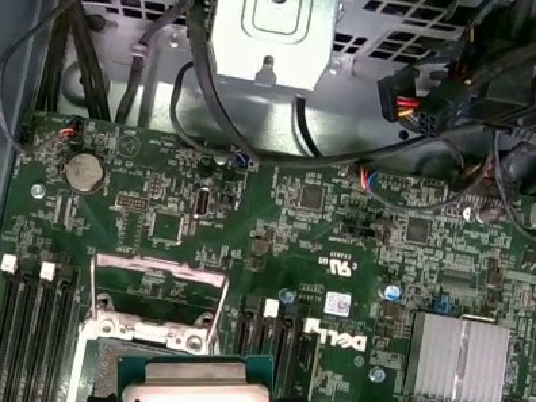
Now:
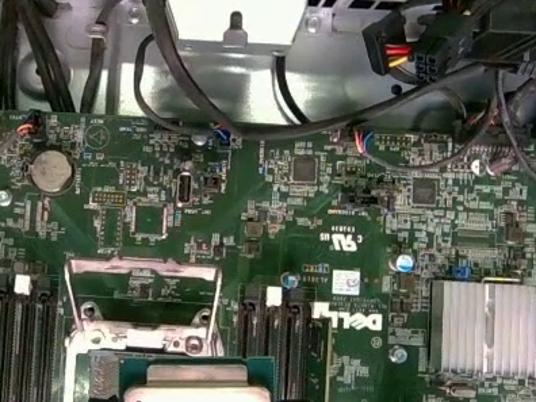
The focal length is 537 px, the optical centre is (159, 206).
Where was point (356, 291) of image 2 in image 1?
[346, 313]
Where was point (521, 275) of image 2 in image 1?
[497, 316]
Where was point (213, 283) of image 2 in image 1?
[219, 290]
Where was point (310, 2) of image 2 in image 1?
[335, 48]
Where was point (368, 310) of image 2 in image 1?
[355, 331]
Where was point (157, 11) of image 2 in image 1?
[200, 46]
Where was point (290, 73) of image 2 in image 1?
[309, 110]
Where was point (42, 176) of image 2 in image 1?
[75, 176]
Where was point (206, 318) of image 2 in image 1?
[208, 321]
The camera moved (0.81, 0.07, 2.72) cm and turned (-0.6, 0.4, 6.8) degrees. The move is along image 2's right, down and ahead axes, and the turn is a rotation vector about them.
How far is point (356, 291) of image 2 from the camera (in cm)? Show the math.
In image 1: (346, 313)
Lens distortion: small
Corrected for the turn = (346, 313) rotated by (0.6, -0.4, -6.8) degrees = (352, 284)
Disparity in y = 284 − 291 = -7 px, too small to triangulate
Estimated depth ≈ 25.6 cm
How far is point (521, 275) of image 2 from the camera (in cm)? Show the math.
In image 1: (497, 316)
Lens distortion: small
Corrected for the turn = (497, 316) rotated by (0.6, -0.4, -6.8) degrees = (501, 269)
Disparity in x = 501 − 521 = -20 px
Pixels from centre = 501 − 159 = 342 px
Depth = (focal length × move right − pixels from centre × move ahead) ÷ disparity = (537 × 0.81 − 342 × 2.72) ÷ (-20) = (434.97 − 930.24) ÷ (-20) = -495.27 ÷ (-20) = 24.8 cm
